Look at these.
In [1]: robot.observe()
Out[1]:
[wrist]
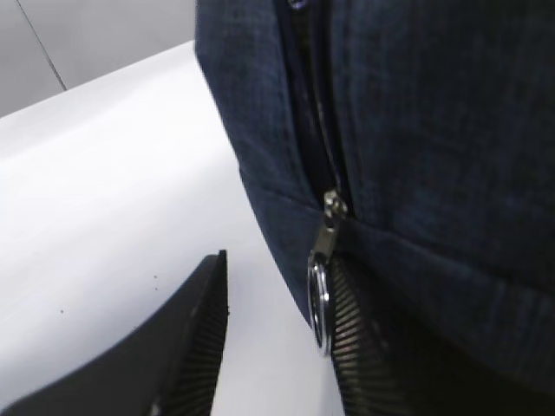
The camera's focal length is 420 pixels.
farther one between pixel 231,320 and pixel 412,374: Pixel 231,320
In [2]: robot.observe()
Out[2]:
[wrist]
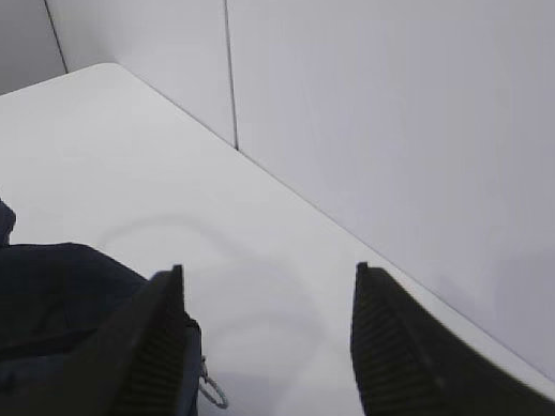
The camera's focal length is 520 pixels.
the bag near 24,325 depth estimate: 9 inches
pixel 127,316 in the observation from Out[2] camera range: 4 inches
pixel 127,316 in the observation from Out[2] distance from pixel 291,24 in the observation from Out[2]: 15 inches
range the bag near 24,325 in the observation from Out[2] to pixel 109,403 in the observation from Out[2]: 7 inches
